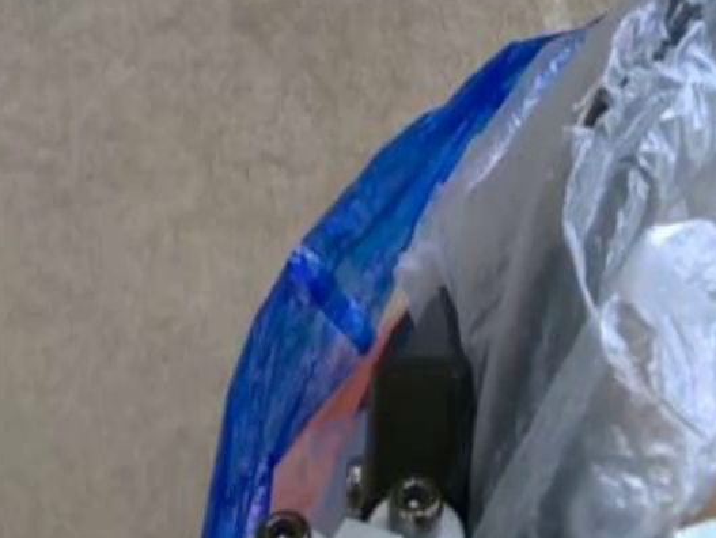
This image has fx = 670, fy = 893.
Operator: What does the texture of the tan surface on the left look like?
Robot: It looks flat and finely mottled, with small lighter and darker patches.
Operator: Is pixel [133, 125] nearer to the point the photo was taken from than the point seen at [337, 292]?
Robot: No.
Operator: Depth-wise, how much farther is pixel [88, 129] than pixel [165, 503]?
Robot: About 63mm.
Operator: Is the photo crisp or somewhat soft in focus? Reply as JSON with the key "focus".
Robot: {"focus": "somewhat soft"}
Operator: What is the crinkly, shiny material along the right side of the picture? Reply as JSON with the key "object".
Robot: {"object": "clear plastic bag or wrapping"}
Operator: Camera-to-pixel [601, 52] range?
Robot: About 108mm.
